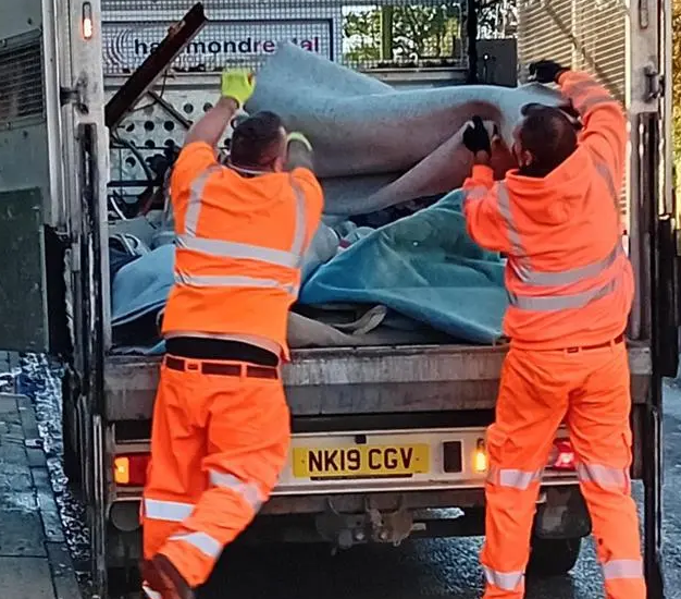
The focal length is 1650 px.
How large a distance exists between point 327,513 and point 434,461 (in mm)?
419

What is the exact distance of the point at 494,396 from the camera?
584cm

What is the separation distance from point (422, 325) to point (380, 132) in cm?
139

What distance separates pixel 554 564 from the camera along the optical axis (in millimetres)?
6946

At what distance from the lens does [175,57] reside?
26.0ft

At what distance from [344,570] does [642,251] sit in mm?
2078

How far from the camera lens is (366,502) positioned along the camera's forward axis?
582cm

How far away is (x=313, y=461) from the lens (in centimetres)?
575

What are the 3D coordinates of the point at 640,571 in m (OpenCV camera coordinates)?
(1.00, 0.91, 5.57)

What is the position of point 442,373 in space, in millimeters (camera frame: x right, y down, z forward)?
(354, 256, 5779)

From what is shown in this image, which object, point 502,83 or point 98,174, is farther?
point 502,83

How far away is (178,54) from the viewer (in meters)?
8.27

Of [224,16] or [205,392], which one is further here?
[224,16]

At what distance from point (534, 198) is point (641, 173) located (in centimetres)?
58

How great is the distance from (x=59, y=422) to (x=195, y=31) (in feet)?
13.5

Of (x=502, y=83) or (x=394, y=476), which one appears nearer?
(x=394, y=476)

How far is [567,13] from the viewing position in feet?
23.7

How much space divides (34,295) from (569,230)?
7.22 feet

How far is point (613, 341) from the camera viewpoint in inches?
219

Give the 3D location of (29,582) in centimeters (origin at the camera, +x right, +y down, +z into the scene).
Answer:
(-122, 111, 643)

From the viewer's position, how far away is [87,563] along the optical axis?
6.92 meters
